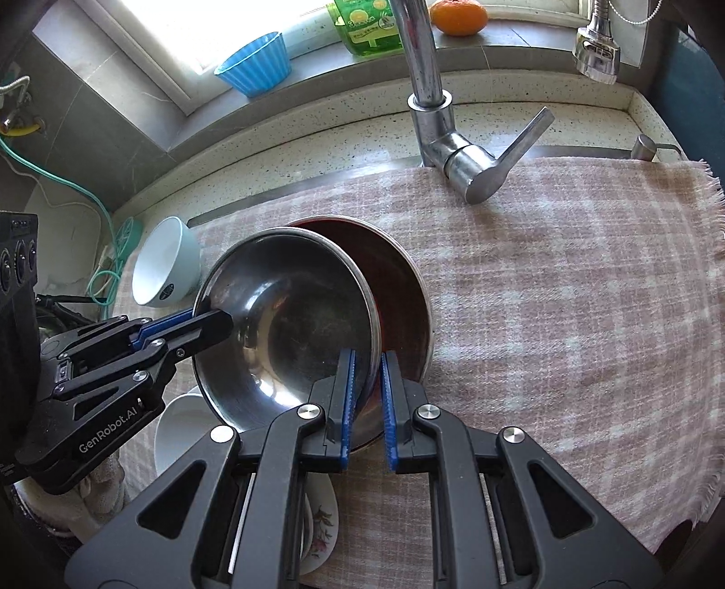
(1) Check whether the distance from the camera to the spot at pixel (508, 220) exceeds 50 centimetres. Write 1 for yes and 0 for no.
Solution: 0
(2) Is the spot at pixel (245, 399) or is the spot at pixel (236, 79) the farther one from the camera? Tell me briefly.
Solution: Looks like the spot at pixel (236, 79).
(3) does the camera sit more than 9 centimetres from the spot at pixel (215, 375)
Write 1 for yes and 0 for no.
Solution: 1
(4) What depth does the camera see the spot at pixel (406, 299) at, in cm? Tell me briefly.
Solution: Somewhere near 14.3 centimetres.
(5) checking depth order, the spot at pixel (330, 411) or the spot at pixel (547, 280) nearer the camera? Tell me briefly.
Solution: The spot at pixel (330, 411) sits closer.
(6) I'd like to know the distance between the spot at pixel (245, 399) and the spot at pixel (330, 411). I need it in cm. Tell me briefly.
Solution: roughly 9.8 centimetres
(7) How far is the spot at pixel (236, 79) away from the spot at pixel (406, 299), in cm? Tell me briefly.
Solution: Best guess: 37.1 centimetres.
